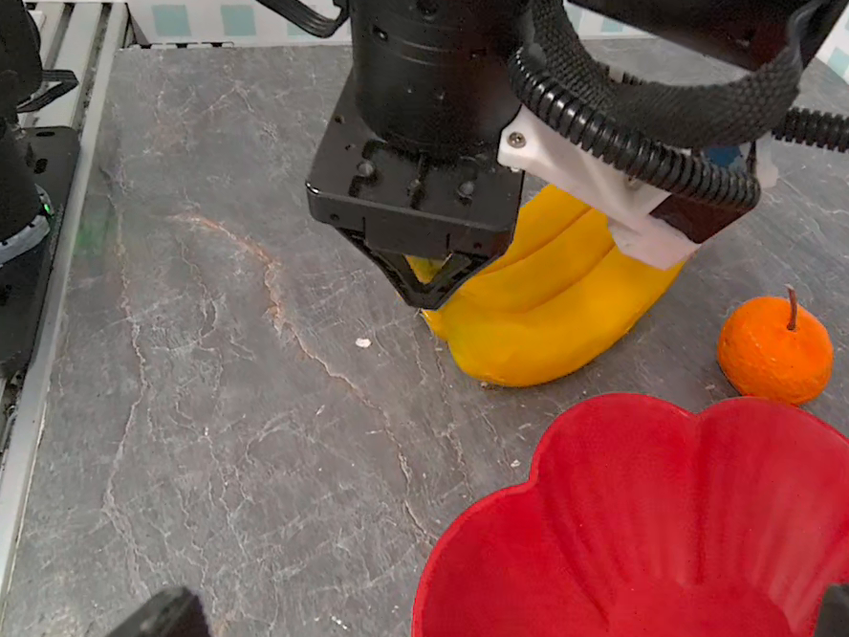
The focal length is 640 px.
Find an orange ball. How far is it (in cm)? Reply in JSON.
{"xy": [771, 341], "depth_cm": 35.3}
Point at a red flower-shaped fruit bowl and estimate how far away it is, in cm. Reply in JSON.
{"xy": [618, 592], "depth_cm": 28.4}
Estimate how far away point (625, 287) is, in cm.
36.8
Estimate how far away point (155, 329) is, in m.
0.350
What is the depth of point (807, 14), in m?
0.139
